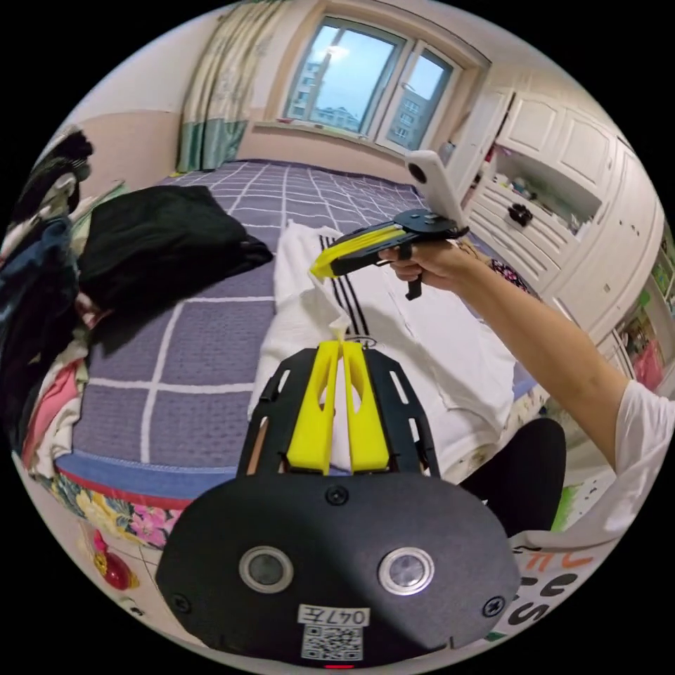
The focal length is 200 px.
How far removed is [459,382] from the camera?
325 mm

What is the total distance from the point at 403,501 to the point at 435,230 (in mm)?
224

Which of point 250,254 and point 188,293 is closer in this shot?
point 188,293

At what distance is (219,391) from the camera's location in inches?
8.03

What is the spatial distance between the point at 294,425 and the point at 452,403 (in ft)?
1.000

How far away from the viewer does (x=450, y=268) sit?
0.198 meters

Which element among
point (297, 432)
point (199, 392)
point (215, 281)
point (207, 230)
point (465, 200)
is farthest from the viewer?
point (465, 200)

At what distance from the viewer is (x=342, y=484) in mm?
48

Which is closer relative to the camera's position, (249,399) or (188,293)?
(249,399)

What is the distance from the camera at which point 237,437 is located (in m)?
0.181

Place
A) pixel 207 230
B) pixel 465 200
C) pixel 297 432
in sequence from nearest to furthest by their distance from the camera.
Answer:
pixel 297 432
pixel 207 230
pixel 465 200

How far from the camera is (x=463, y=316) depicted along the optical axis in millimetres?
484

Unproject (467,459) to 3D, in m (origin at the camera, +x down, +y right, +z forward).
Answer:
(0.196, 0.214, 0.253)

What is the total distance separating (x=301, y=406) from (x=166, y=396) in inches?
8.62

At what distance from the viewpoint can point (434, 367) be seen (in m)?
0.332

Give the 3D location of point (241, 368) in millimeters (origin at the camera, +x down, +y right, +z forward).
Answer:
(33, -125, 231)

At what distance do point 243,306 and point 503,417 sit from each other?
1.733ft

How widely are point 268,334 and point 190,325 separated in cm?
12.9

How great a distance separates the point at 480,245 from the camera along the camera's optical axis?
1165 mm

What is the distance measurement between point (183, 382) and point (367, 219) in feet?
2.889

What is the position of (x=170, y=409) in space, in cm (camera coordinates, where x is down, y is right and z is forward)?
(7.9, -19.7, 17.0)

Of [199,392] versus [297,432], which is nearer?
[297,432]

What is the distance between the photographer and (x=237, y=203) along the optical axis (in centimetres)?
55.0
